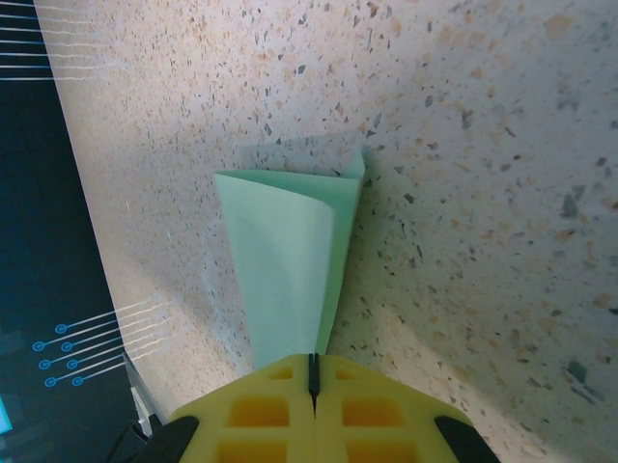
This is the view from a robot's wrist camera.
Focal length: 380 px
Operator: depth check: point (222, 384) vs point (342, 131), which is farther
Robot: point (222, 384)
Operator: How far does point (505, 174) sit from point (30, 120)? Report lengths in centimeters. Round it.
Robot: 77 centimetres
Operator: Okay, point (505, 174) versus point (291, 250): which one's closer to the camera?
Robot: point (505, 174)
Operator: is the camera less than 80 centimetres away from point (168, 371)
Return a boolean.
Robot: true
